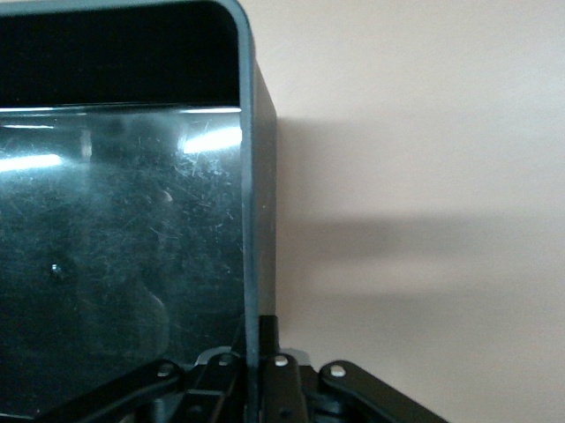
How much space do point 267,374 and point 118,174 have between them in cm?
17.3

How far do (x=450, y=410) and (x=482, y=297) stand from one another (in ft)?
0.300

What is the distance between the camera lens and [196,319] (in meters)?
0.233

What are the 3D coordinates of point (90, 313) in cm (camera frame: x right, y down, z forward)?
(-13.7, 7.1, 23.9)

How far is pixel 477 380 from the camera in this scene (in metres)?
0.254

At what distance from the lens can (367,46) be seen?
0.229m

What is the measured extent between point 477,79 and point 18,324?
364mm

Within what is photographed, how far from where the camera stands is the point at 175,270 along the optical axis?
0.230 meters

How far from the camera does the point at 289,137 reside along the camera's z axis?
0.238 meters

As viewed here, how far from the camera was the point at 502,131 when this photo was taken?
0.231 meters

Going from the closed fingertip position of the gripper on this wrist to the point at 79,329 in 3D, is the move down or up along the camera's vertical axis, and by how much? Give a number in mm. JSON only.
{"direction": "down", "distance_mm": 23}

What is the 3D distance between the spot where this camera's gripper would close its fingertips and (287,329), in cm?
9.7

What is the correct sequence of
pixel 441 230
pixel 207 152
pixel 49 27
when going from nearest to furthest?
pixel 49 27, pixel 207 152, pixel 441 230

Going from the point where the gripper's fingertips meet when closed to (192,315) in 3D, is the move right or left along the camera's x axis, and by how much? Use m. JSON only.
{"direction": "left", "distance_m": 0.052}

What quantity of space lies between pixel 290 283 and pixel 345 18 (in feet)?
0.616

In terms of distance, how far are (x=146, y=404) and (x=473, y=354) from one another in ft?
0.795

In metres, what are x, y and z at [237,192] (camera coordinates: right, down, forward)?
(-0.030, -0.013, 0.220)

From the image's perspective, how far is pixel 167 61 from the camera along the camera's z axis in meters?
0.147

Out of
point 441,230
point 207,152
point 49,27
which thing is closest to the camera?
point 49,27

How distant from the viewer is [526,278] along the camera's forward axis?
0.243 m

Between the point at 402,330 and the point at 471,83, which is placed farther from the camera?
the point at 402,330

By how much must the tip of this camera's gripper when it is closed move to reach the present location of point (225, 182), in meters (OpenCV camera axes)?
(-0.027, -0.079, 0.055)

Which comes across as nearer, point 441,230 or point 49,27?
point 49,27

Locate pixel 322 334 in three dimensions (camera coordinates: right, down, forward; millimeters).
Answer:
(28, 91, 255)

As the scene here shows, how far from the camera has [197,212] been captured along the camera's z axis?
22.3 cm

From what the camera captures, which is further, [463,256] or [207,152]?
[463,256]
